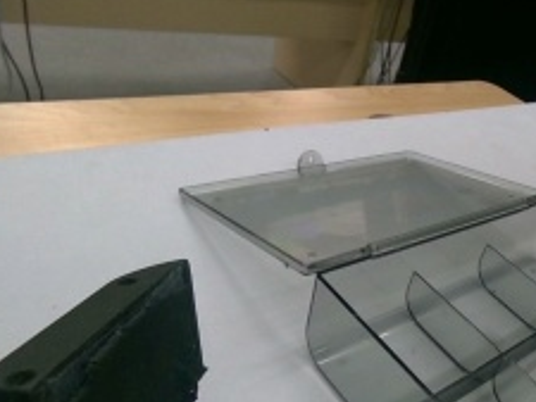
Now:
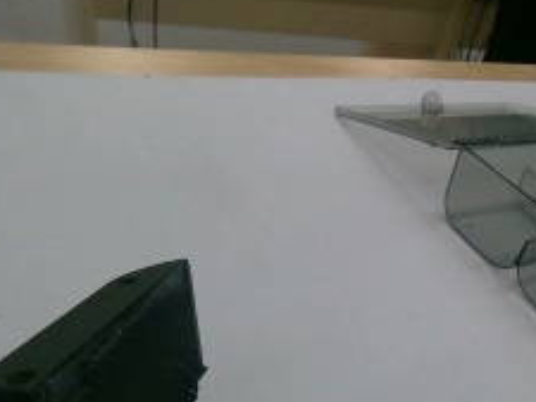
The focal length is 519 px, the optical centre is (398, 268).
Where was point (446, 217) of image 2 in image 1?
[309, 355]
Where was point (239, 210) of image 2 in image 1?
out of view
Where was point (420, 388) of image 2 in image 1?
out of view
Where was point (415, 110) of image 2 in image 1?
[290, 177]
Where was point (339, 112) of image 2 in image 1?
[184, 198]
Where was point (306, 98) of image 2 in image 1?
[144, 176]
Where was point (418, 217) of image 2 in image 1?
[273, 359]
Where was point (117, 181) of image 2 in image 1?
out of view
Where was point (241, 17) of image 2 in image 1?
[134, 17]
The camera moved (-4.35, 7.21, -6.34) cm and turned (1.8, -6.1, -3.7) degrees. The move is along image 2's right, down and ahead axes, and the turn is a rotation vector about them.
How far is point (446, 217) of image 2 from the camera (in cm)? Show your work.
Same point in image 1: (309, 355)
Lens distortion: small
Without the rotation = (309, 355) rotated by (-1.8, 6.1, 3.7) degrees = (359, 366)
Parallax in y = 366 - 217 = 149 px
Pixels from centre = 366 - 268 = 98 px
Depth = (focal length × move down - pixels from centre × move ahead) / parallax = (519 × 7.21 - 98 × (-6.34)) / 149 = (3741.99 - (-621.32)) / 149 = 4363.31 / 149 = 29.3 cm
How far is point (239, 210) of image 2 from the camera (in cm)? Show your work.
Same point in image 1: out of view, so can't triangulate
Depth ≈ 25.3 cm
